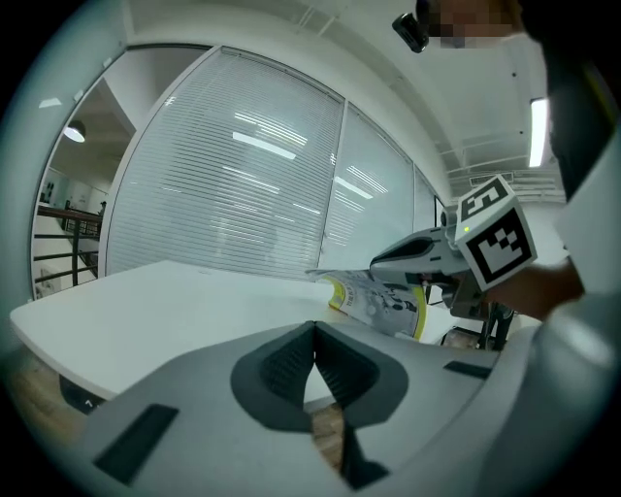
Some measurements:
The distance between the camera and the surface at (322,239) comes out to 80.6 centimetres.
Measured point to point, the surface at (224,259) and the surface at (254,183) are 36.9 centimetres apart.
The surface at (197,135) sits 47.0 centimetres from the camera.
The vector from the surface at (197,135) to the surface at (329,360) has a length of 89.0 centimetres.
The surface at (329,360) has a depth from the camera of 8.3 centimetres.
